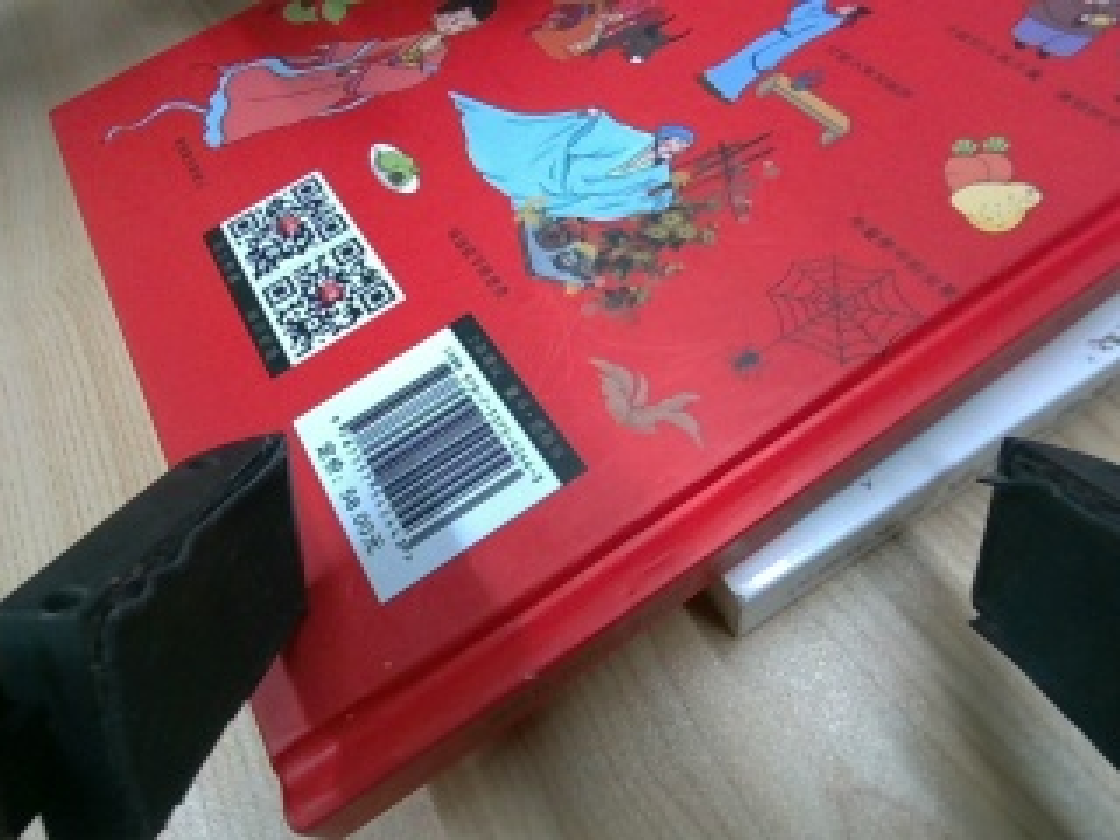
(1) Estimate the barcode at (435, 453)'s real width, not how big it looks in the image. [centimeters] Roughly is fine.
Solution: about 3 cm
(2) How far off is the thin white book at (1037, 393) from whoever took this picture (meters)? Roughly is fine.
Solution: about 0.12 m
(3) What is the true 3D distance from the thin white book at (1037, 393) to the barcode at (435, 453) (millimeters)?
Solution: about 95 mm
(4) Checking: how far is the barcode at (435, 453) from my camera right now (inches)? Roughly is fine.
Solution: about 4 in
